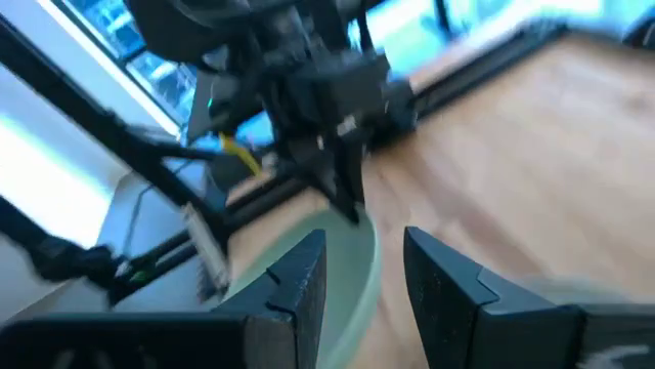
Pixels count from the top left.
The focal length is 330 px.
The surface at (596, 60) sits 51.9 centimetres from the camera.
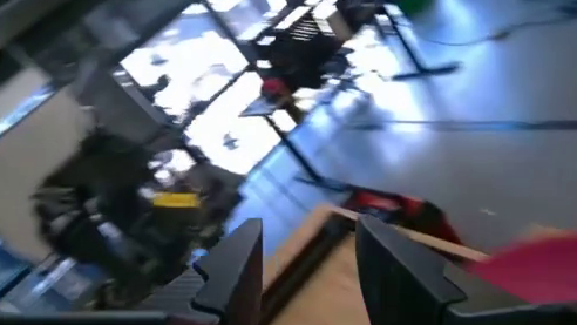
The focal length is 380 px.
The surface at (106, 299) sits 117.4 centimetres from the camera.
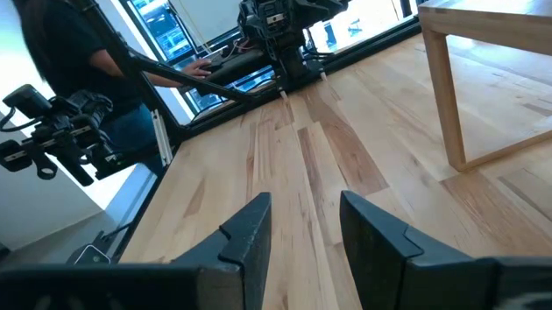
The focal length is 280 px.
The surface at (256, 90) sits 84.7 centimetres from the camera.
